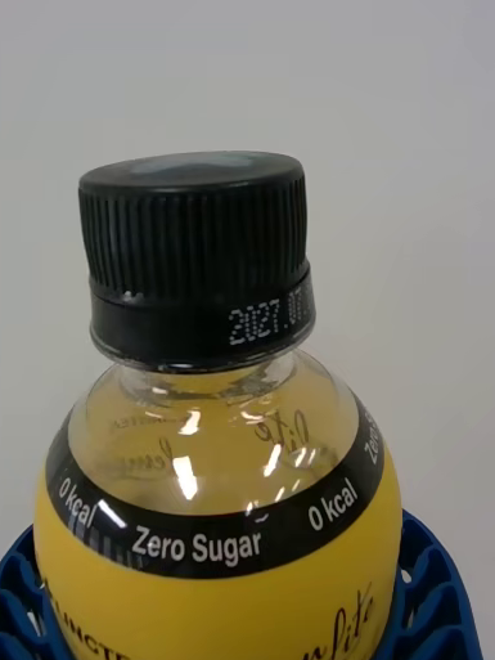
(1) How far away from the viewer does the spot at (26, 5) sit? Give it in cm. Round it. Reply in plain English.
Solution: The range from the camera to the spot at (26, 5) is 25 cm.
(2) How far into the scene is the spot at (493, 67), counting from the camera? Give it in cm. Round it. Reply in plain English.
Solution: From the lens, the spot at (493, 67) is about 25 cm away.
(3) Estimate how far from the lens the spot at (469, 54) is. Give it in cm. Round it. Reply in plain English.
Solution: The camera is separated from the spot at (469, 54) by 25 cm.
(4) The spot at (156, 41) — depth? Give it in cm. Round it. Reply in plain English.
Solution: In this image, the depth of the spot at (156, 41) is roughly 25 cm.
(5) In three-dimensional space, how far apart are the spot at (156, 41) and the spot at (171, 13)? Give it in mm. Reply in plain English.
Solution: A string stretched from the spot at (156, 41) to the spot at (171, 13) would measure 17 mm.
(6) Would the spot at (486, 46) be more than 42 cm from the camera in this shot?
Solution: No
